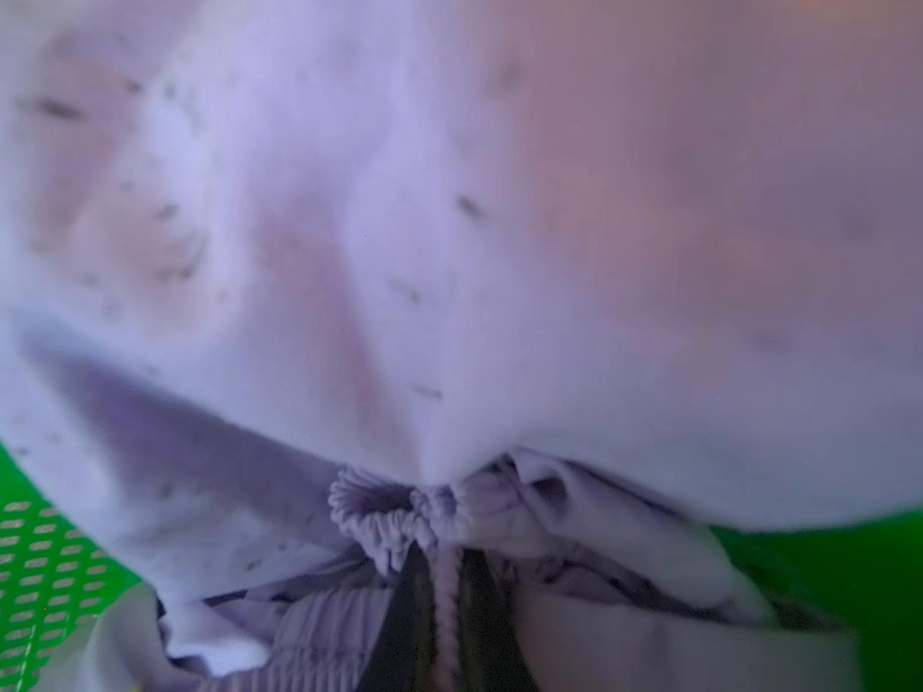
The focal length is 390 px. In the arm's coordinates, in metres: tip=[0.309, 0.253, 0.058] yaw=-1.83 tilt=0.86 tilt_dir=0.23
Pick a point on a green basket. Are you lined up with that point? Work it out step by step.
Green basket: pixel (13, 578)
Where the gripper would land if lowered vertically: (449, 561)
Error right in the picture ≈ -0.230 m
Error up in the picture ≈ -0.031 m
Picture right, in the arm's axes = (cos(yaw), sin(yaw)) = (cos(-1.83), sin(-1.83)) = (-0.256, -0.967)
Picture up, in the arm's axes = (-sin(yaw), cos(yaw)) = (0.967, -0.256)
Move = error right * picture right + error up * picture up = -0.230 * (-0.256, -0.967) + (-0.031) * (0.967, -0.256) = (0.029, 0.230) m
Target = tip + move = (0.309, 0.253) + (0.029, 0.230) = (0.338, 0.483) m
Distance to move = sqrt(0.029^2 + 0.230^2) = 0.232 m
Lined up (within 0.02 m)? 0.232 >= 0.02, so no
